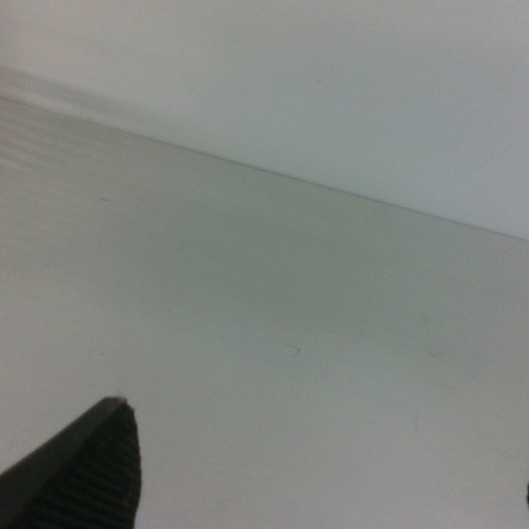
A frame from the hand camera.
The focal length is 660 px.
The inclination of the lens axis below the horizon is 40°.
